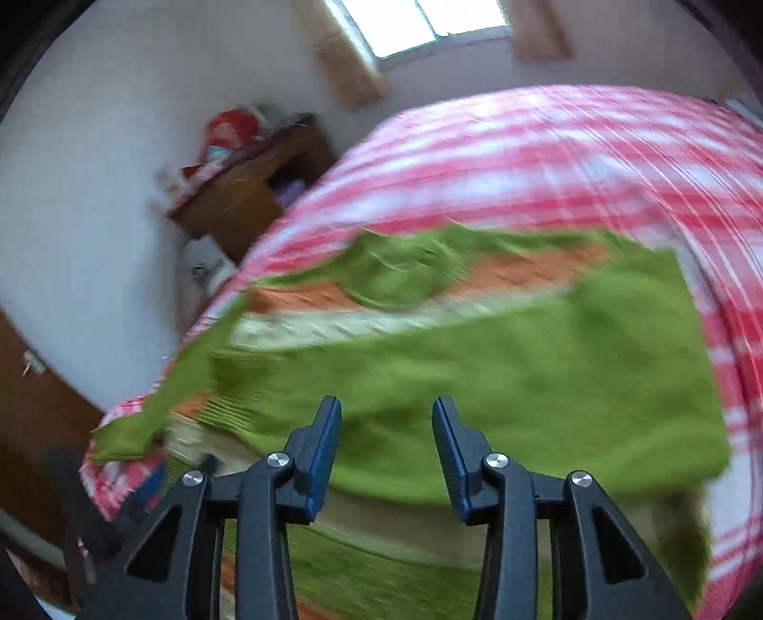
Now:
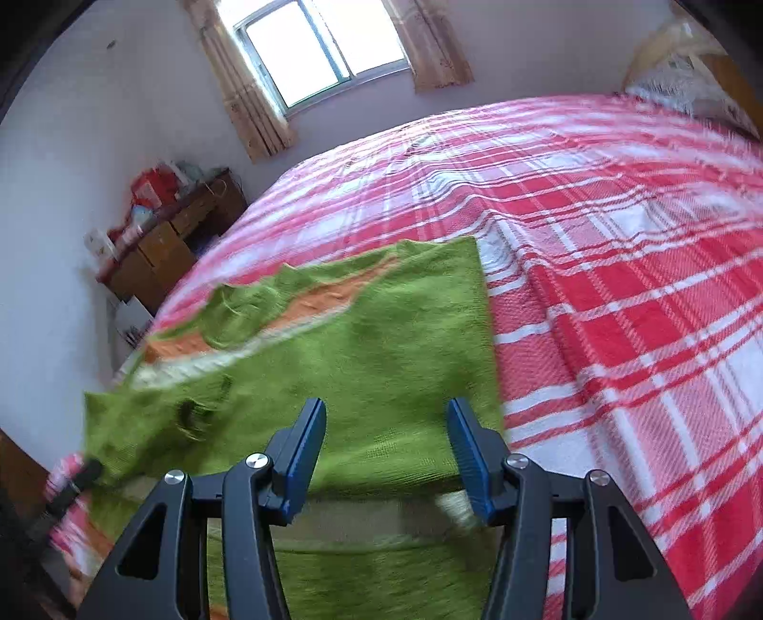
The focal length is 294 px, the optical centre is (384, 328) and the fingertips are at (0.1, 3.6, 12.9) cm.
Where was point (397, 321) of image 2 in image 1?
[635, 317]
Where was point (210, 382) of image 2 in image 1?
[368, 351]
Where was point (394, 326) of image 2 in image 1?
[632, 322]
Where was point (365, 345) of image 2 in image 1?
[607, 337]
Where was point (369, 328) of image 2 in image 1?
[605, 320]
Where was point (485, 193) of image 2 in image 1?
[656, 194]
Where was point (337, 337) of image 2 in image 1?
[566, 323]
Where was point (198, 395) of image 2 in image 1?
[350, 365]
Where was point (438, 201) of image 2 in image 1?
[611, 191]
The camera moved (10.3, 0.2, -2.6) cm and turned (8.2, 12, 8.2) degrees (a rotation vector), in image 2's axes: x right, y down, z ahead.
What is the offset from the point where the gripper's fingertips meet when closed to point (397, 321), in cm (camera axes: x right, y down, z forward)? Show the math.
Match in image 1: (635, 317)
Lens distortion: too large to triangulate
Estimated depth ≈ 16.4 cm
Right of the camera = (x − centre x) × depth / focal length = (397 − 384) × 16.4 / 294 = 0.7 cm
Down from the camera = (y − centre y) × depth / focal length = (321 − 328) × 16.4 / 294 = -0.4 cm
From the fingertips = (right, down, depth) − fingertips = (0.7, -0.4, 16.4) − (0.1, 3.6, 12.9) = (0.6, -4.0, 3.5) cm
Between the fingers? no
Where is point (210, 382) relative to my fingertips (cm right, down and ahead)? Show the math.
Match in image 1: (368, 351)
Lens distortion: too large to triangulate
Estimated depth ≈ 20.3 cm
Right of the camera ≈ -14.0 cm
Down from the camera ≈ 4.3 cm
From the fingertips = (right, down, depth) − fingertips = (-14.0, 4.3, 20.3) − (0.1, 3.6, 12.9) = (-14.1, 0.7, 7.4) cm
Between the fingers? no
